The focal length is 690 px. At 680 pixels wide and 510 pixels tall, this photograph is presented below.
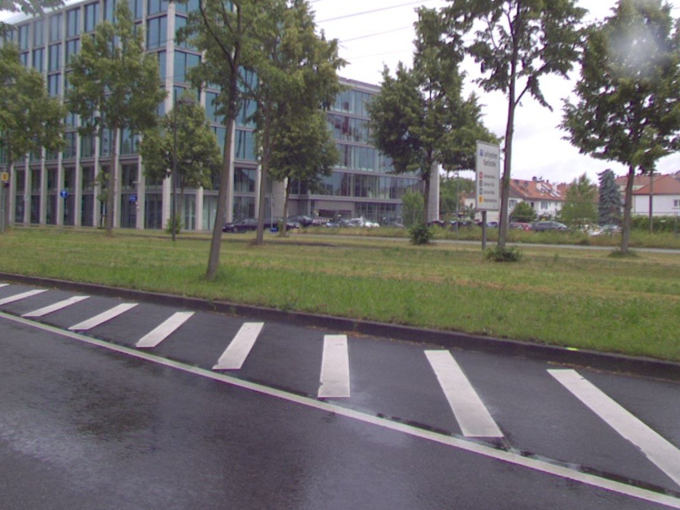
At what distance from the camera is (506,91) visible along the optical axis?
19968mm

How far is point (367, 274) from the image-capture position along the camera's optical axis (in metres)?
14.1

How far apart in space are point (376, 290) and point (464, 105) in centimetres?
2712

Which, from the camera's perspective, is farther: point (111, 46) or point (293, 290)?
point (111, 46)

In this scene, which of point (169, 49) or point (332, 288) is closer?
point (332, 288)

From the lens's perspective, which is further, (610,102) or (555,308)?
(610,102)

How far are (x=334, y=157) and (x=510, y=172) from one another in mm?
22303

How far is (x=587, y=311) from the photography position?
345 inches

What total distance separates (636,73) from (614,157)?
13.1 feet

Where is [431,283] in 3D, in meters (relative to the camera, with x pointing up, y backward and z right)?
(-0.47, -12.05, 1.61)

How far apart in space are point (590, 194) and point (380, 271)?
156 ft

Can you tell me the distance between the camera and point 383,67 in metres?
33.7

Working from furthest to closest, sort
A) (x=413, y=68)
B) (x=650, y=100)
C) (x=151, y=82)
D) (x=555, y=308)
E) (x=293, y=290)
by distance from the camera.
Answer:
(x=413, y=68)
(x=151, y=82)
(x=650, y=100)
(x=293, y=290)
(x=555, y=308)

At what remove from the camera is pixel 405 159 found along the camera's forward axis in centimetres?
3511

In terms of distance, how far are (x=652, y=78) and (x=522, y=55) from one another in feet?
31.7

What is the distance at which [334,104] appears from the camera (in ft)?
89.5

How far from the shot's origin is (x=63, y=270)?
13.0 metres

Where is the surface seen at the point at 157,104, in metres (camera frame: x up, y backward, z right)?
(6.97, -32.16, -8.69)

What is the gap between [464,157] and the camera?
36296 millimetres

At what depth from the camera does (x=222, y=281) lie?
36.6 feet

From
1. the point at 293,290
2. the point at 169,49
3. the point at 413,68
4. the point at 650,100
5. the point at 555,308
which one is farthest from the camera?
the point at 169,49

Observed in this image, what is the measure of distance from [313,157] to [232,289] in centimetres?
3158

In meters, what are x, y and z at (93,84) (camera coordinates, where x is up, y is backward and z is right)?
(7.57, -30.82, -11.21)
